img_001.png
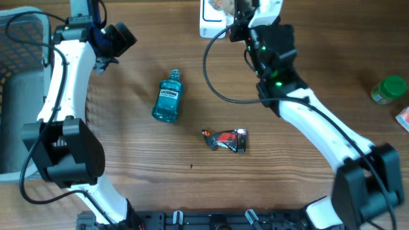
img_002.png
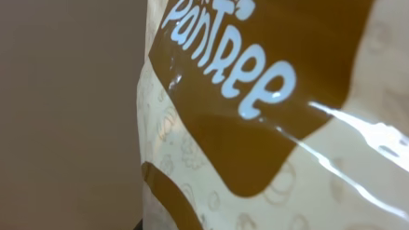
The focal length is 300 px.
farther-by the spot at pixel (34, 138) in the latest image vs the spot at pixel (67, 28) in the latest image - 7 cm
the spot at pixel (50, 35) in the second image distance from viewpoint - 36 cm
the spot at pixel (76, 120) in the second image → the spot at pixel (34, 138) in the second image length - 8 cm
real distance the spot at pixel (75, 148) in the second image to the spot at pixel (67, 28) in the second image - 16 cm
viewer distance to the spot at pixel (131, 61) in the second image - 35 cm
